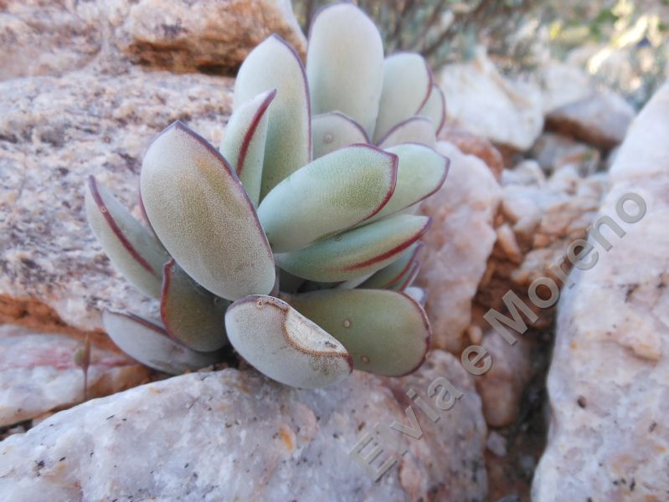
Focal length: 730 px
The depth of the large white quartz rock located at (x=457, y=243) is thirty-six centimetres.
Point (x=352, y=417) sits twenty-nine centimetres from the camera.
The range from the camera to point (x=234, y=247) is twenty-three centimetres.
